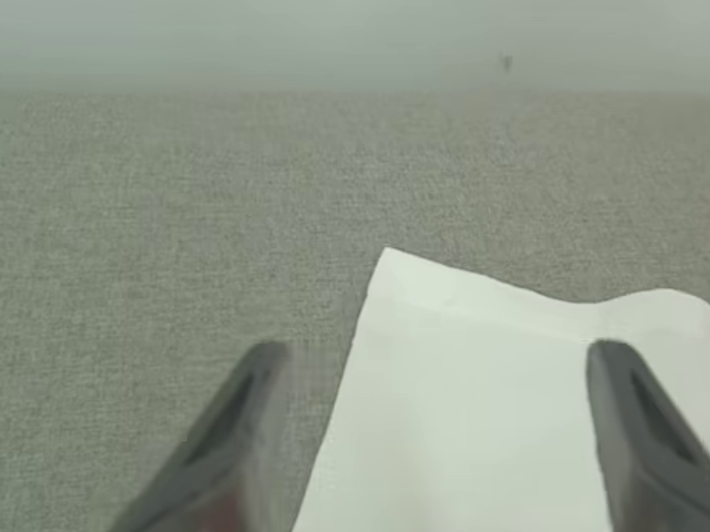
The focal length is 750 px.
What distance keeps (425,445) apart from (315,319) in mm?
57

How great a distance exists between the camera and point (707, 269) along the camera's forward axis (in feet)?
0.852

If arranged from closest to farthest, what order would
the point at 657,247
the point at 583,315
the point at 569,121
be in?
the point at 583,315 → the point at 657,247 → the point at 569,121

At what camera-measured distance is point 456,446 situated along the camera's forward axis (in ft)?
0.661

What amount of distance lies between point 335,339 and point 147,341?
0.056 metres

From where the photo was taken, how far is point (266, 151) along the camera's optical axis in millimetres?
296

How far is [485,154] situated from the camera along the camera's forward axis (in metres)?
0.303

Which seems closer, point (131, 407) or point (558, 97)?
point (131, 407)

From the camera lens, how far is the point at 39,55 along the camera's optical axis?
471mm

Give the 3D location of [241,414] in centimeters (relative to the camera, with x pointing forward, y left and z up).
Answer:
(9.3, 1.4, -1.8)

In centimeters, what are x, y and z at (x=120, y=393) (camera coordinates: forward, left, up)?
(21.8, 6.6, -3.6)

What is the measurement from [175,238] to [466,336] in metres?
0.105

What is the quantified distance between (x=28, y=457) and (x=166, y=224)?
0.090m

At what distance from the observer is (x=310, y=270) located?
0.251 meters

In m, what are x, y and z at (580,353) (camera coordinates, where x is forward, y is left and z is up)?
(0.221, -0.068, -0.027)

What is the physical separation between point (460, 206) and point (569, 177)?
5.1 centimetres

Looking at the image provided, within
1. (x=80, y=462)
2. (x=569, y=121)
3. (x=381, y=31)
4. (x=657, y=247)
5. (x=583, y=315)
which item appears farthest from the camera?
(x=381, y=31)

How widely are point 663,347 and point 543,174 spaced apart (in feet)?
0.311

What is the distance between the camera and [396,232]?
0.265m

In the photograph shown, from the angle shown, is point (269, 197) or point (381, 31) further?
point (381, 31)

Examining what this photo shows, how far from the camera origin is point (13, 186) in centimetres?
27.6

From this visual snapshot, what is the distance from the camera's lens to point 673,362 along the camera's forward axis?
222 millimetres

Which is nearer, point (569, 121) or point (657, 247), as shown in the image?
point (657, 247)
